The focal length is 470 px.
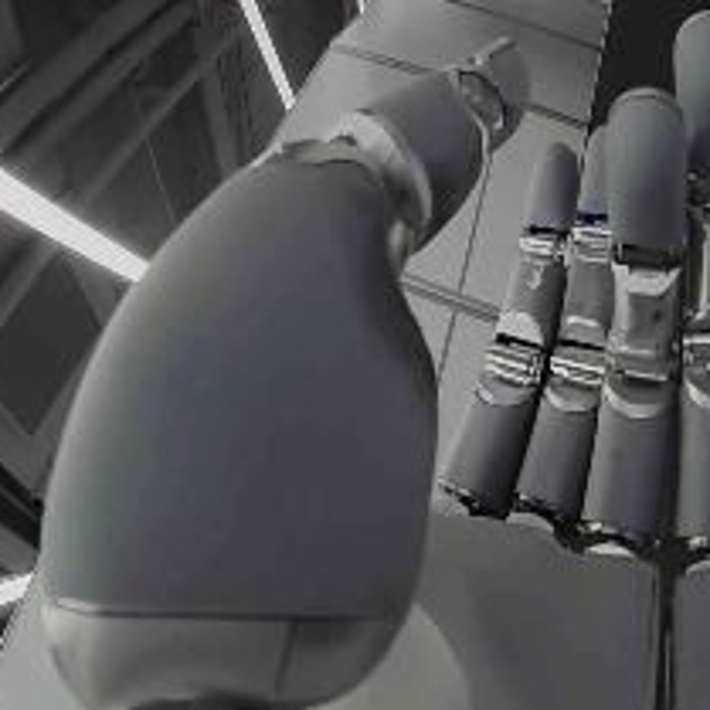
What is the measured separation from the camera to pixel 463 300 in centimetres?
132.9

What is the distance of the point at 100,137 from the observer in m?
2.06

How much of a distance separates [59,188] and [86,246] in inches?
28.85

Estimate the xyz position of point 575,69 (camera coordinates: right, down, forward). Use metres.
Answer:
(0.972, -0.996, 1.707)

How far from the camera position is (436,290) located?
4.446 ft

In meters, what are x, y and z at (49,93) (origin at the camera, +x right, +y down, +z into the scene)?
(-1.367, -0.833, 1.645)

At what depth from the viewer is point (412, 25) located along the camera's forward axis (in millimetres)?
1886

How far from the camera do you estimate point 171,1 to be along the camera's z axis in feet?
6.80

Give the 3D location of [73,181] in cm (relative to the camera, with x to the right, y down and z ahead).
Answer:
(-142.8, -62.5, 201.9)

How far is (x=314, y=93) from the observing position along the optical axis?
5.787 ft

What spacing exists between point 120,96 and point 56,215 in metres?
1.00

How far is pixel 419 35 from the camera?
1.85 m

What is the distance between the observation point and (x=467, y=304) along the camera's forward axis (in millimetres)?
1325

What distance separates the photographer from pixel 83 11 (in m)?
1.97
